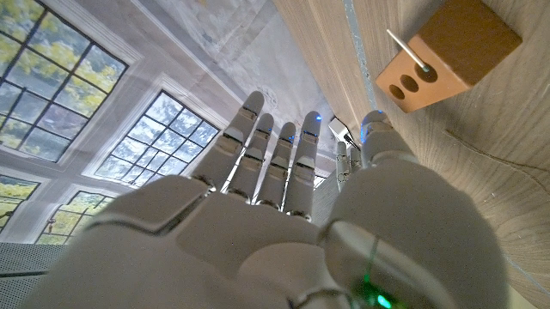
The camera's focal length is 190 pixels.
Q1. What's the depth of the block near 447,52 in this frame?
A1. 0.136 m.

Q2. Can you tell if the spot at 186,147 is closer to the camera than the match near 408,51?
A2. Nope.

Q3. The spot at 503,142 and the spot at 81,156: which is further from the camera?
A3. The spot at 81,156.

